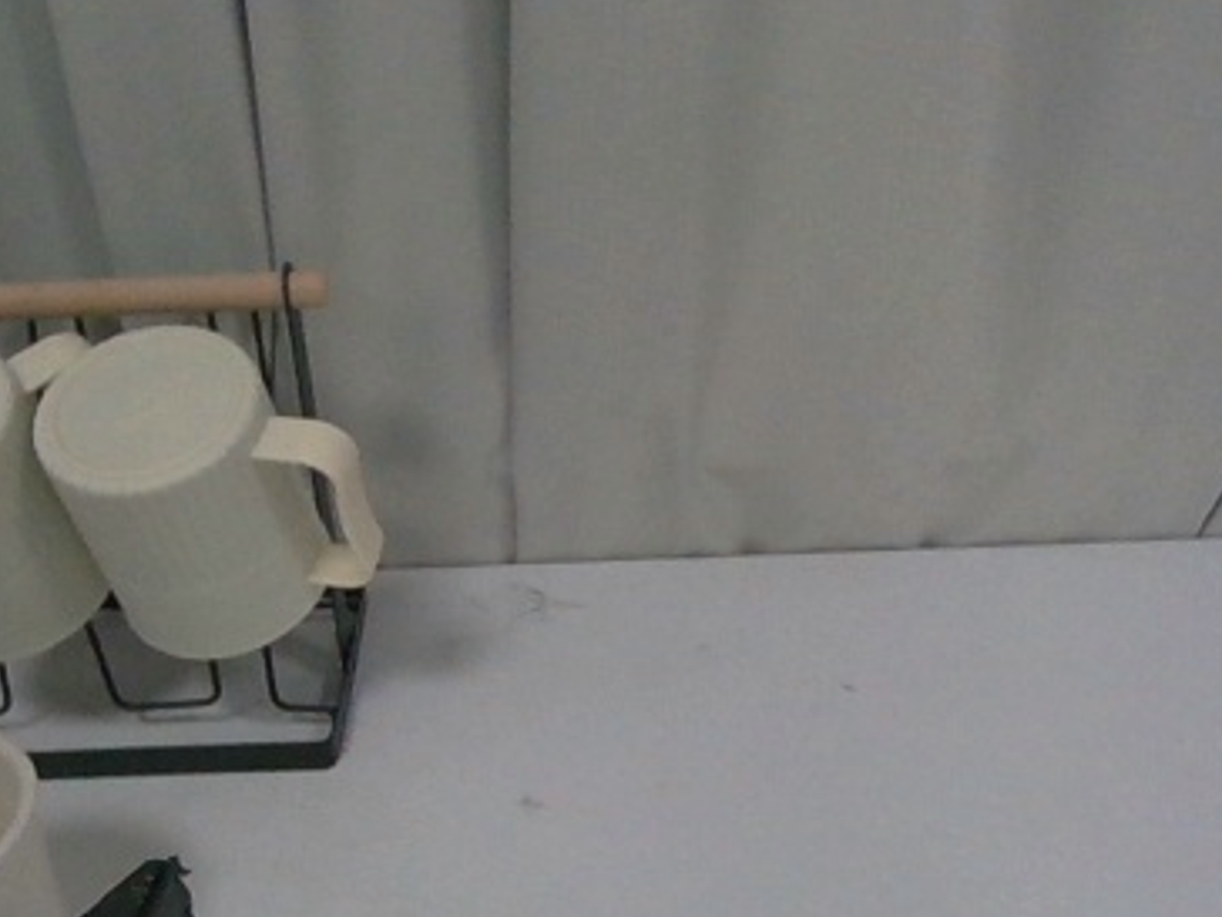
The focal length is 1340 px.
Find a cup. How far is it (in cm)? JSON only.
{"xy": [179, 475], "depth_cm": 41.5}
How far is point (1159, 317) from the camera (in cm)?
57.0
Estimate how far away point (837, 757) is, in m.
0.520
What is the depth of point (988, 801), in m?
0.495
